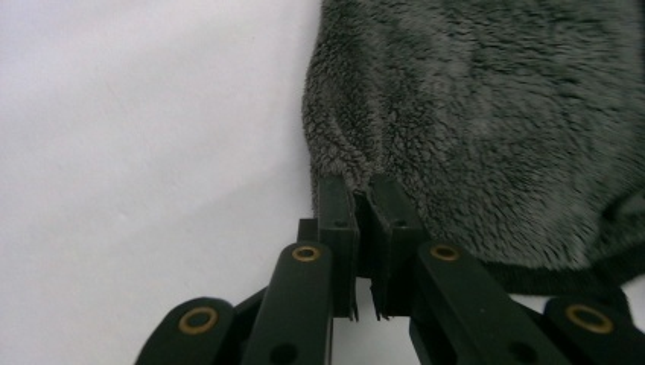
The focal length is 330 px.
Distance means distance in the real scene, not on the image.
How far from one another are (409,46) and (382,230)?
80 mm

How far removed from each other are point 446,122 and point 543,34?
0.217 feet

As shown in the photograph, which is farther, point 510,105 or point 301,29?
point 301,29

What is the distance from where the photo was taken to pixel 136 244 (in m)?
0.11

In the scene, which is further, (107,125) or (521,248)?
(107,125)

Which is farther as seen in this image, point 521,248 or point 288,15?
point 288,15

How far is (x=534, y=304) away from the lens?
0.335 ft

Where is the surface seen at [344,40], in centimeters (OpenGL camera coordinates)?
(0.8, 5.2, -11.9)

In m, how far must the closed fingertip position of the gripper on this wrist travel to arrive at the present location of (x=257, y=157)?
0.04

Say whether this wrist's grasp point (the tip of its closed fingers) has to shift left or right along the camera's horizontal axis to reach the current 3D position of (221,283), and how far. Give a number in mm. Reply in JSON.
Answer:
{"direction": "left", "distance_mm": 45}

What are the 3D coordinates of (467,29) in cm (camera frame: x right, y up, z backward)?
(5.7, 6.1, -13.0)

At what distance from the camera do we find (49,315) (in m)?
0.10

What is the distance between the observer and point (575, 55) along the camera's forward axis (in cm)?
13.2

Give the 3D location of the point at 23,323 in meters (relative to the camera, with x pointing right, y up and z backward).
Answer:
(-0.094, -0.044, -0.103)

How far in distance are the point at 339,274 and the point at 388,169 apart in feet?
0.14

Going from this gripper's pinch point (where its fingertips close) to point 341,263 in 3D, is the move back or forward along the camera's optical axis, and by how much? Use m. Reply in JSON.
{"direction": "back", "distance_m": 0.038}

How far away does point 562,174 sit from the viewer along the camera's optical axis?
0.11 m

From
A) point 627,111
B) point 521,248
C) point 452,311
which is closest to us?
point 452,311

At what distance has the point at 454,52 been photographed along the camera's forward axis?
0.410 ft

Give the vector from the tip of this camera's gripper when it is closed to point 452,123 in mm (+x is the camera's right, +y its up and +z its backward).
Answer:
(35, 28, 0)

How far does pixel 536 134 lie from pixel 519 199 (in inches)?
1.11

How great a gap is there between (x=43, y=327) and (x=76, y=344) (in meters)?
0.01

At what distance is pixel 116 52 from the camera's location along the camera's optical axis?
5.33 inches

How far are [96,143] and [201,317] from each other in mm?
99

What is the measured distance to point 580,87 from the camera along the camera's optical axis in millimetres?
128

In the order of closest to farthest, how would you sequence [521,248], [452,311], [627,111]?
[452,311]
[521,248]
[627,111]

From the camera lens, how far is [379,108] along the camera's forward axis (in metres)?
0.11
